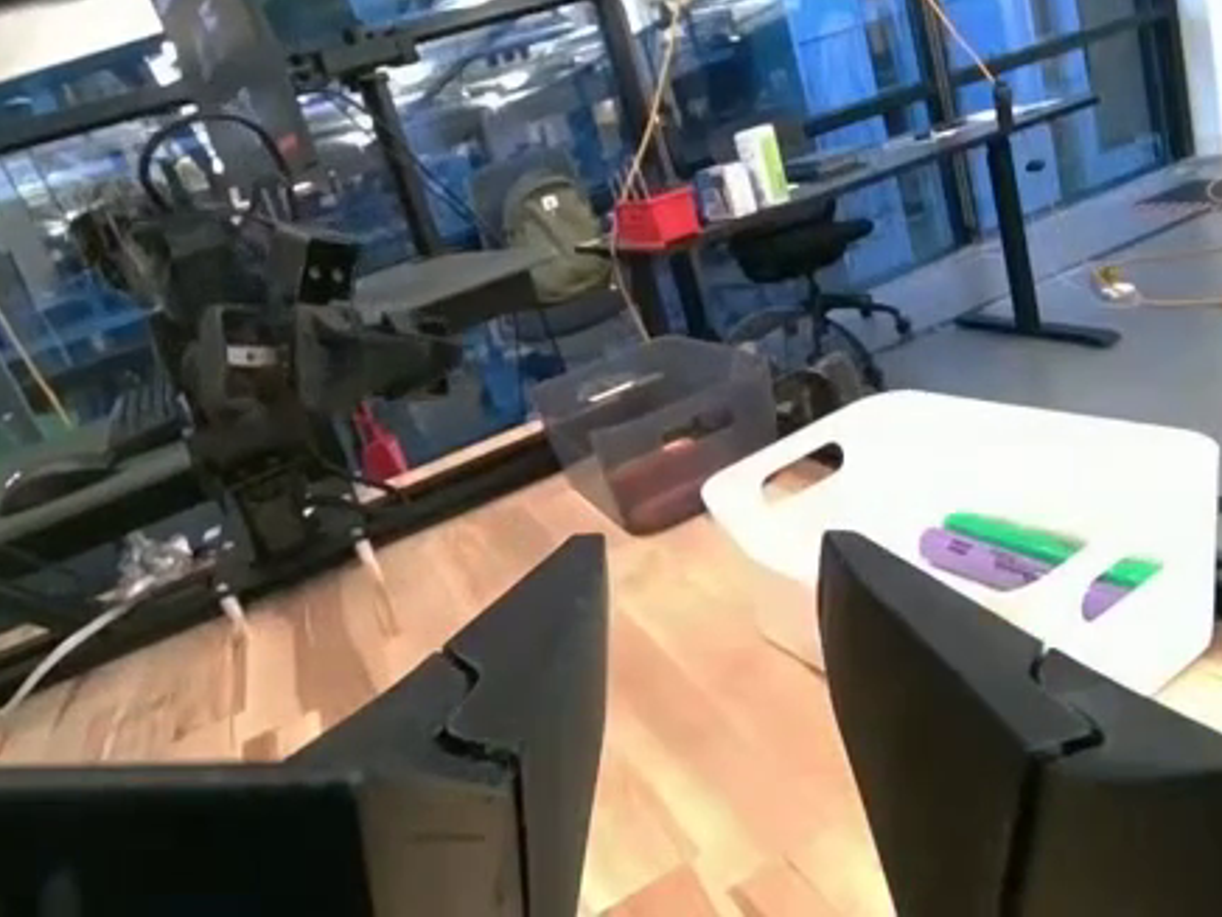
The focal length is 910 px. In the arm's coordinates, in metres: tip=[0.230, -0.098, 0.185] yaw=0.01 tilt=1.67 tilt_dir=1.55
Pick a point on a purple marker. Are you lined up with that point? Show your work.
Purple marker: pixel (976, 562)
Going straight down, the gripper lands: below the picture
Gap right in the picture ~ 0.105 m
Gap up in the picture ~ 0.301 m
Picture right, in the arm's axes = (cos(yaw), sin(yaw)) = (cos(0.01), sin(0.01)) = (1.000, 0.010)
Picture up, in the arm's axes = (-sin(yaw), cos(yaw)) = (-0.010, 1.000)
Move = gap right * picture right + gap up * picture up = 0.105 * (1.000, 0.010) + 0.301 * (-0.010, 1.000) = (0.102, 0.302) m
Target = tip + move = (0.230, -0.098) + (0.102, 0.302) = (0.332, 0.204) m
Length of the move = sqrt(0.102**2 + 0.302**2) = 0.319 m
Lined up (within 0.02 m)? 0.319 >= 0.02, so no
